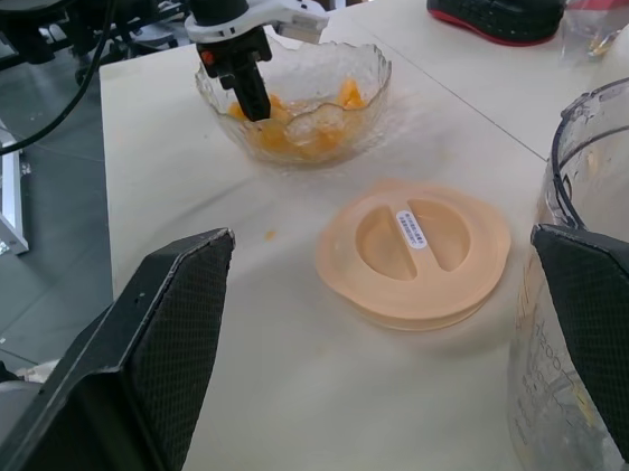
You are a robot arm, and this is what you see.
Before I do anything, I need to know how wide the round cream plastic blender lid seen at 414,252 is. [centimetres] 12 cm.
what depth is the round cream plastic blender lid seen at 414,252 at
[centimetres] 30 cm.
